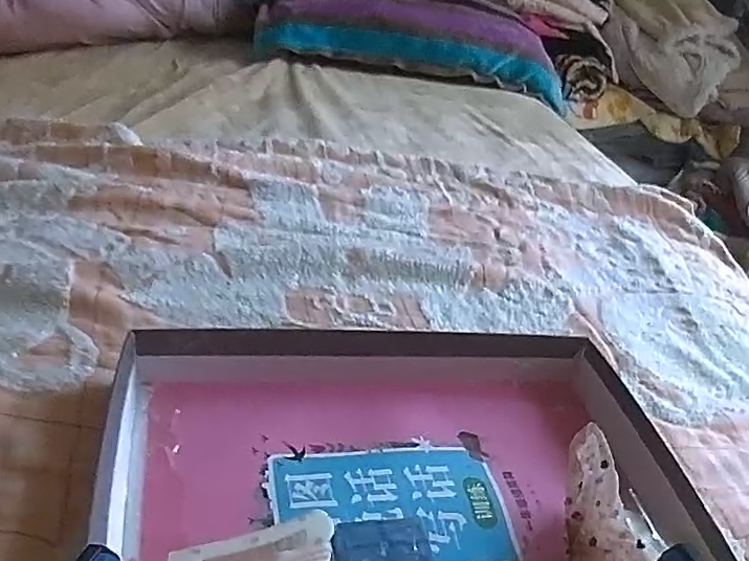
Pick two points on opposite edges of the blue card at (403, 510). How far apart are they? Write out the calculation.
True span ≈ 12.2 cm
Opposite edges: (273, 516), (505, 507)
Span in pixels = sqrt((505 - 273)^2 + (516 - 507)^2) = 232 px
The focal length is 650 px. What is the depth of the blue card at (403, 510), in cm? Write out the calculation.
Depth = focal length * true span / span in pixels = 650 * 12.2 / 232 = 34.2 cm
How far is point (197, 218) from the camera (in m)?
0.53
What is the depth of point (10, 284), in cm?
41.2
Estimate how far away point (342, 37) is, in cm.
105.4
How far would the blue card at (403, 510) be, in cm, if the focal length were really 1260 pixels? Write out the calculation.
Depth = focal length * true span / span in pixels = 1260 * 12.2 / 232 = 66.3 cm
